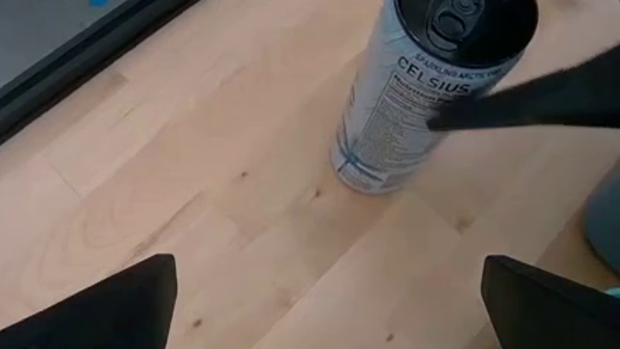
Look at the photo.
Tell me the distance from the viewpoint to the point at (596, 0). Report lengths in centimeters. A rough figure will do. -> It's about 38 centimeters away.
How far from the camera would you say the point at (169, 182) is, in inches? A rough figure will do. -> Its depth is about 12 inches.
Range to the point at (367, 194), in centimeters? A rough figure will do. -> Roughly 31 centimeters.
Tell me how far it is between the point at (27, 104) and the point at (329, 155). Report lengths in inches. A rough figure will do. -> Around 8 inches, point to point.
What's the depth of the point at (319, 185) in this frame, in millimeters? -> 307 millimeters.
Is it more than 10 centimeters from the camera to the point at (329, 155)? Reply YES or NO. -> YES.
